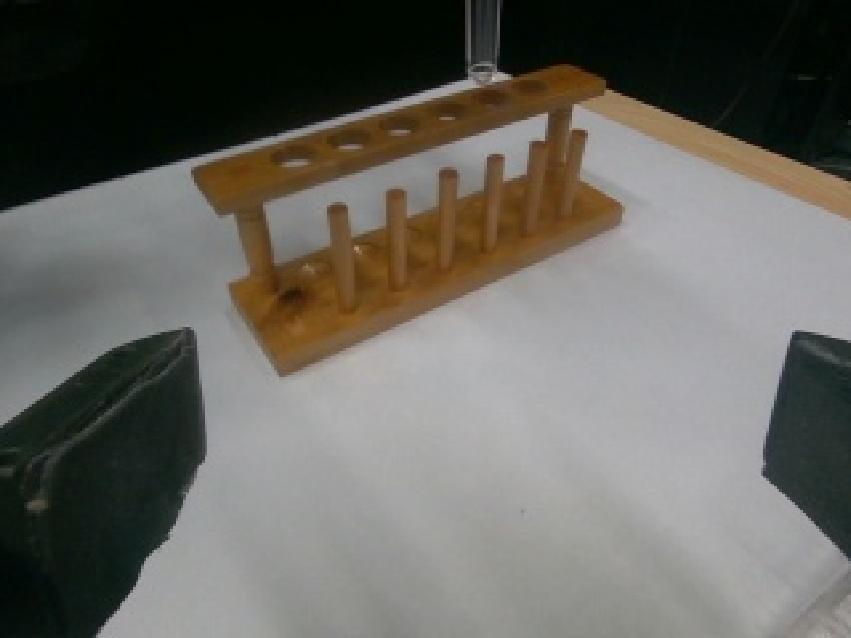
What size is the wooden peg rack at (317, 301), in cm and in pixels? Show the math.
True size ≈ 19.6 cm
Opposite edges: (250, 267), (580, 165)
Apparent size = √((580 - 250)² + (267 - 165)²) = 345 px
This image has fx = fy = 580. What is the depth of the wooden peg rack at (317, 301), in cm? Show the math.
Distance from the camera = focal length × true size / apparent size = 580 × 19.6 / 345 = 33.0 cm
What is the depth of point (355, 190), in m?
0.418
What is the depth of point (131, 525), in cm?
7.0
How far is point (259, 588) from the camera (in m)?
0.207
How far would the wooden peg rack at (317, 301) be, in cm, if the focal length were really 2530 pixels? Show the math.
Distance from the camera = focal length × true size / apparent size = 2530 × 19.6 / 345 = 143.7 cm
